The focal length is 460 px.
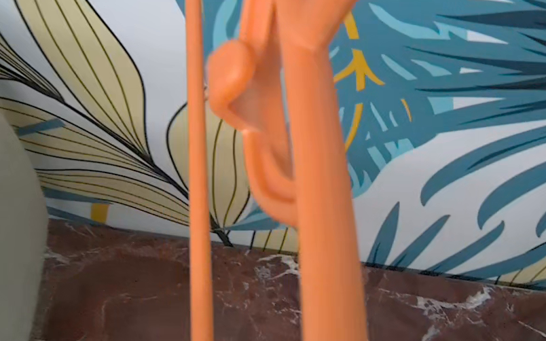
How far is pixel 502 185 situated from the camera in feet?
1.36

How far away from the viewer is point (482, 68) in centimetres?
34.4

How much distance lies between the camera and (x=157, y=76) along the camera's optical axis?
420mm

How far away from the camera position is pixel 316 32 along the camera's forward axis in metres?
0.08

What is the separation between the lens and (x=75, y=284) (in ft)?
1.73

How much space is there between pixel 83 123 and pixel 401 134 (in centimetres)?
30.5

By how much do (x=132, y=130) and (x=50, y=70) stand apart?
80 mm

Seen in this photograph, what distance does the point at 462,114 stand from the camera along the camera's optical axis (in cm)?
37.5

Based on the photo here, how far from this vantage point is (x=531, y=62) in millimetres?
330

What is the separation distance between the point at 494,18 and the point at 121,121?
342mm

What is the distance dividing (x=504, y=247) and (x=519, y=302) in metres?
0.07

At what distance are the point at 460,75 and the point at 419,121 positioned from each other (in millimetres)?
54

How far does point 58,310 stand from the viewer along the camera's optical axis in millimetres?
510

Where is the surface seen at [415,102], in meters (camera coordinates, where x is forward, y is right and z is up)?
(0.379, 0.124, 0.055)

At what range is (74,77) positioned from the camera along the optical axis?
0.44m

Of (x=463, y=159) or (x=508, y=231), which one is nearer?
(x=463, y=159)

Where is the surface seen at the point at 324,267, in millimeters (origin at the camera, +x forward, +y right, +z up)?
(68, 8, -14)

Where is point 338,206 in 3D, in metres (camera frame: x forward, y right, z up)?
(0.071, 0.011, -0.005)

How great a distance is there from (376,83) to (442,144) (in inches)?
3.38
